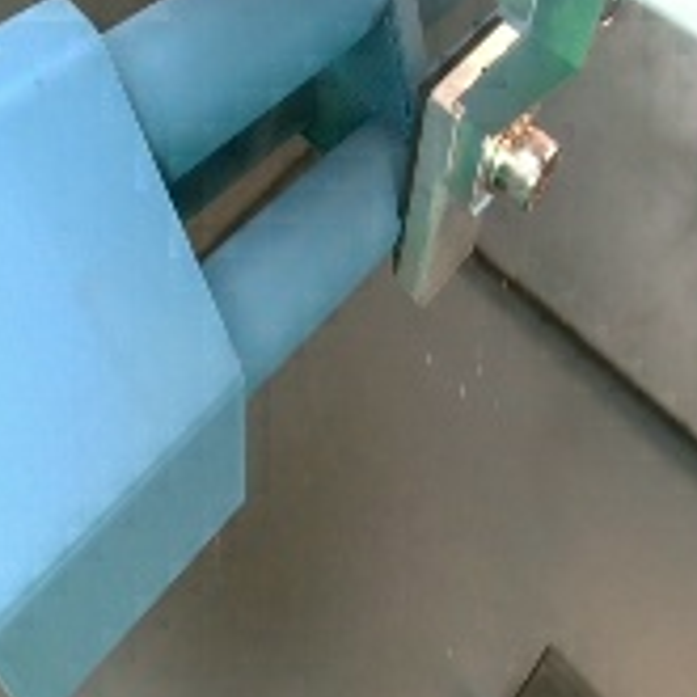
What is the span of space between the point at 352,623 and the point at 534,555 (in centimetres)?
8.2

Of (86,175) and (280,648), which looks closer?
(86,175)

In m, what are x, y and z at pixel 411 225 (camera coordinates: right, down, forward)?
(0.012, -0.018, 0.131)

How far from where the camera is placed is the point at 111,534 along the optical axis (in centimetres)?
9.2

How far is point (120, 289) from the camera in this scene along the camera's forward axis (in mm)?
92

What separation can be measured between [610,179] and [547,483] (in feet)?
0.371

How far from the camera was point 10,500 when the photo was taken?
0.082m

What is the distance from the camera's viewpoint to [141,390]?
0.094 metres

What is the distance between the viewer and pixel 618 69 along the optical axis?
32.0 cm

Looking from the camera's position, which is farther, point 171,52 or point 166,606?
point 166,606

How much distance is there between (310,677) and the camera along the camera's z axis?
26.4 cm

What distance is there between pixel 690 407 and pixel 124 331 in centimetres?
29.2

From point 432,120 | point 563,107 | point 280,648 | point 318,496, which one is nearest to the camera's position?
point 432,120

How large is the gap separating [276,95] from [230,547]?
0.192 meters

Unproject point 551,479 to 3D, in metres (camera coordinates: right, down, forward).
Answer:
(0.091, 0.044, 0.311)

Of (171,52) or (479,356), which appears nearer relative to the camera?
(171,52)

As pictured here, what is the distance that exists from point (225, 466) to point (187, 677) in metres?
0.171

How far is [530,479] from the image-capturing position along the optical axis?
0.309 meters

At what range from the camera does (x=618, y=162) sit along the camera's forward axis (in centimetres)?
32.2

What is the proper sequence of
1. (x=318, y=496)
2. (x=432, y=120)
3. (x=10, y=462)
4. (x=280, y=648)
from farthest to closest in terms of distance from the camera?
(x=318, y=496), (x=280, y=648), (x=432, y=120), (x=10, y=462)

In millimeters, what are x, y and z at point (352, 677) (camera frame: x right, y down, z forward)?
(1, 97, 266)

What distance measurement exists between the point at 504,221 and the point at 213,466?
10.35 inches

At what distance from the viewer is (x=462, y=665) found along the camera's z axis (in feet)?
0.895
